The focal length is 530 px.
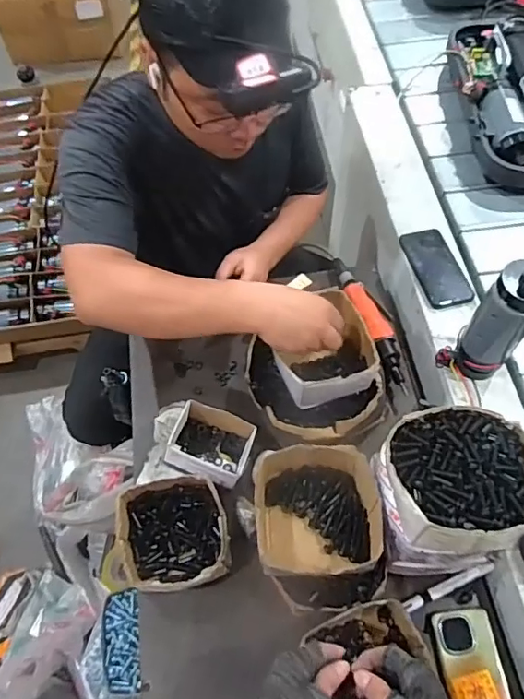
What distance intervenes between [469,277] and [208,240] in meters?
0.47

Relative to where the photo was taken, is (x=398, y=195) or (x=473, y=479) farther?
(x=398, y=195)

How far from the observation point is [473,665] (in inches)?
26.98

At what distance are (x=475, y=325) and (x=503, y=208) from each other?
0.37 meters

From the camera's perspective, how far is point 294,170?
3.424 ft

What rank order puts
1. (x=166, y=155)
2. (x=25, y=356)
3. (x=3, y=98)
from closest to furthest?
(x=166, y=155) → (x=25, y=356) → (x=3, y=98)

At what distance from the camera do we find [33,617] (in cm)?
124.7

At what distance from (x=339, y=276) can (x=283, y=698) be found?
679mm

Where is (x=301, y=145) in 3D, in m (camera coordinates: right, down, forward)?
(0.076, -0.395, 1.023)

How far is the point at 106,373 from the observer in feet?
3.01

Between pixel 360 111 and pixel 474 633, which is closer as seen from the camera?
pixel 474 633

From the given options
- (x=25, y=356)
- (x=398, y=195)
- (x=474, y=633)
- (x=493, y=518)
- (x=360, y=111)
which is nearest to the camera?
(x=493, y=518)

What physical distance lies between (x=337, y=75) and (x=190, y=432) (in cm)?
113.3

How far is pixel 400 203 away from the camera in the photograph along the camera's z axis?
101.4 centimetres

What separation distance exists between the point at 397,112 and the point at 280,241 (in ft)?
1.39

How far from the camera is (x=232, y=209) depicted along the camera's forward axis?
0.97 m

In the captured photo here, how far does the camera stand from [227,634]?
72.6 cm

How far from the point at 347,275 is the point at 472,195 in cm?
29.7

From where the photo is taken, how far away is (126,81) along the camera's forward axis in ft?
2.79

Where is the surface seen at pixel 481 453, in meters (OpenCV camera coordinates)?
(0.239, 0.113, 0.579)

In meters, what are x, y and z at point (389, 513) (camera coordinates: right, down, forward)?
(0.154, 0.197, 0.637)

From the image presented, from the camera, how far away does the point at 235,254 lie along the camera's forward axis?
3.127ft

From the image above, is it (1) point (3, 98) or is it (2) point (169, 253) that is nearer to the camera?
(2) point (169, 253)
